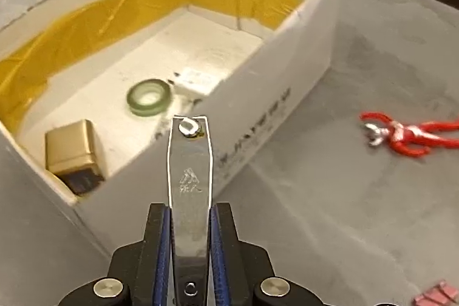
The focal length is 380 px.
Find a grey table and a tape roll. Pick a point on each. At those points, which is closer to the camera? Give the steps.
Grey table: pixel (403, 232), depth ≈ 25.9 cm
Tape roll: pixel (149, 97), depth ≈ 40.4 cm
Compare the depths: 25.9 < 40.4
Answer: grey table
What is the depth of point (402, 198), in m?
0.280
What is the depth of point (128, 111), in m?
0.396
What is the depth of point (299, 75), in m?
0.325
